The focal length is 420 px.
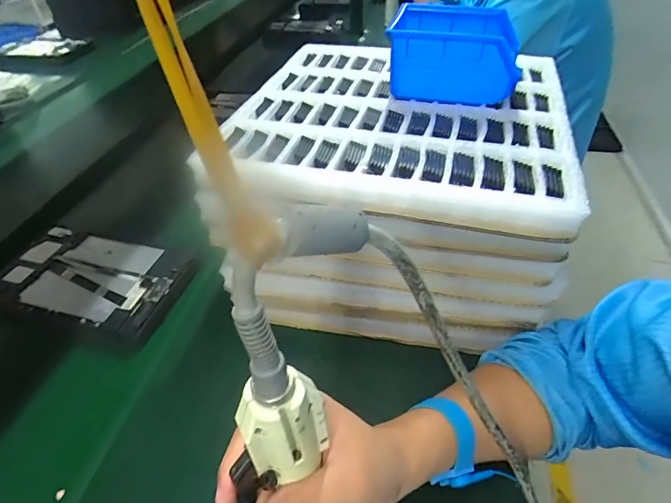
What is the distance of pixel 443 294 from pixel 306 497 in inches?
9.51

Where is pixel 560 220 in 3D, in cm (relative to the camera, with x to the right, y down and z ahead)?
(17.1, -2.4, 31.7)

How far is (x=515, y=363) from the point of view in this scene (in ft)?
1.218

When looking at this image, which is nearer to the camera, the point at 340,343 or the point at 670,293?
the point at 670,293

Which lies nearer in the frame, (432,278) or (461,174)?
(461,174)

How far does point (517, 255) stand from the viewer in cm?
35.8

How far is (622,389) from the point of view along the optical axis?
12.69 inches

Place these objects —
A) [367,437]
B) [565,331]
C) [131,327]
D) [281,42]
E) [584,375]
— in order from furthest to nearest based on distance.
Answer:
[281,42]
[131,327]
[565,331]
[584,375]
[367,437]

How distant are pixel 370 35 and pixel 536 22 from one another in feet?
2.218

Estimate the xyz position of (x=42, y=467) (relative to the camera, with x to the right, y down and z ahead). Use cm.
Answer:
(-28.3, 20.9, 40.2)

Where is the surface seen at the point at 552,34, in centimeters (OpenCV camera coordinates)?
(39.3, -39.3, 75.6)

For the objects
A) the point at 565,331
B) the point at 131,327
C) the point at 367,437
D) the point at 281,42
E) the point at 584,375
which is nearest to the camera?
the point at 367,437

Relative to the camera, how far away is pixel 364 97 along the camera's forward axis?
0.470 meters

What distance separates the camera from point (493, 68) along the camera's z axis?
1.360 ft

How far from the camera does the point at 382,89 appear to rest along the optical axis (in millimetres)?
492

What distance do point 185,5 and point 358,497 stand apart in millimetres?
2036

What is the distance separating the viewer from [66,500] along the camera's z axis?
0.375 m

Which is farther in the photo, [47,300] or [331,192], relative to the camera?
[47,300]

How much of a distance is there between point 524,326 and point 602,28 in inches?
26.62

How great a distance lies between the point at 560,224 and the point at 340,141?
8.23 inches

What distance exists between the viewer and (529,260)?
1.186 feet

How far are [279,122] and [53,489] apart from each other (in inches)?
16.14

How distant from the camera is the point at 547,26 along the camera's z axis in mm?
742
